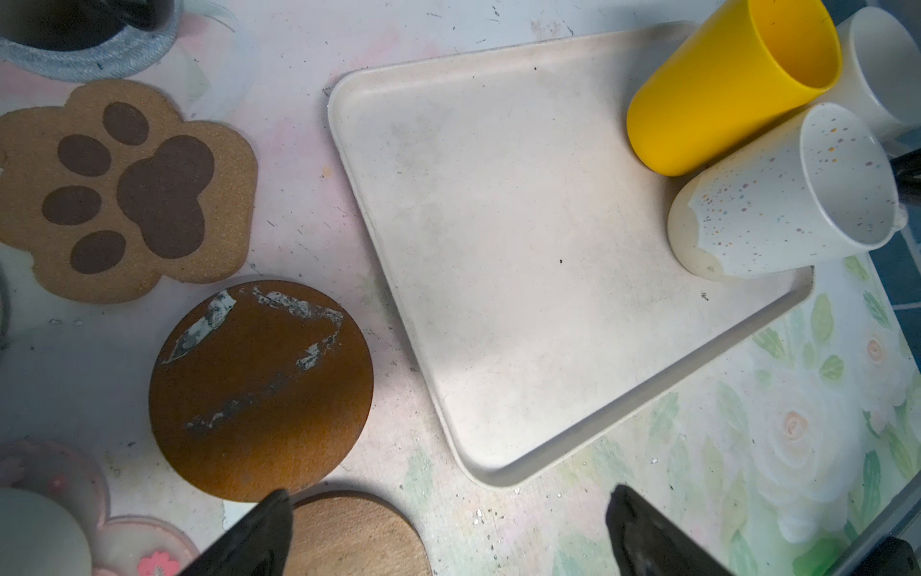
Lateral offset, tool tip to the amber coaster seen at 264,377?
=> 98 millimeters to the left.
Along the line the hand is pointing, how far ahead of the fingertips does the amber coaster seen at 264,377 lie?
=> About 81 millimeters.
